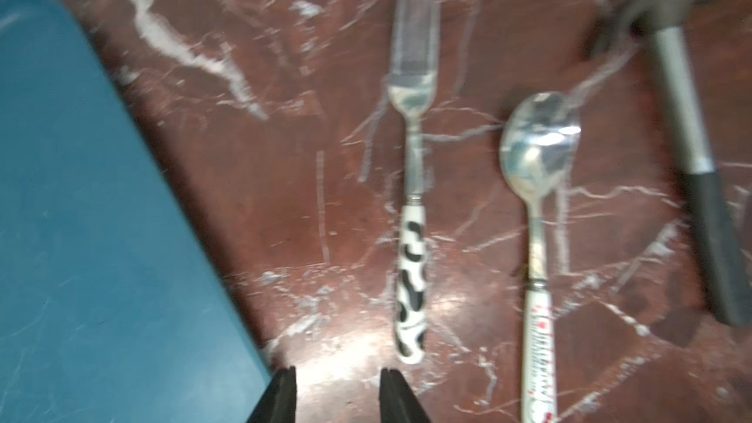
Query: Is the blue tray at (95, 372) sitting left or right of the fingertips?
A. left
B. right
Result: A
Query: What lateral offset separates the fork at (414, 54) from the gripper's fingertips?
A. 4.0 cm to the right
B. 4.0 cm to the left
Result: A
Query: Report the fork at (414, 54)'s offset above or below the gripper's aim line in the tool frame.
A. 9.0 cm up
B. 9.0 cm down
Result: A
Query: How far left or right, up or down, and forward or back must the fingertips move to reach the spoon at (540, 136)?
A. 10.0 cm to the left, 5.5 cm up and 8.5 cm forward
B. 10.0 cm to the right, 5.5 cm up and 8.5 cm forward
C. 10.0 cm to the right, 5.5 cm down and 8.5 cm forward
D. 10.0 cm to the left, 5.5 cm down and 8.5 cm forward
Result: B
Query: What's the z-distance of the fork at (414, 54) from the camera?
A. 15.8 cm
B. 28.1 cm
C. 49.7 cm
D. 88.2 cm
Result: A
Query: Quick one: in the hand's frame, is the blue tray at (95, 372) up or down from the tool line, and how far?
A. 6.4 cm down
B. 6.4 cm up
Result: A
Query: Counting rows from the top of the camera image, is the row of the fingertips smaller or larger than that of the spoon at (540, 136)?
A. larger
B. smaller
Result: A
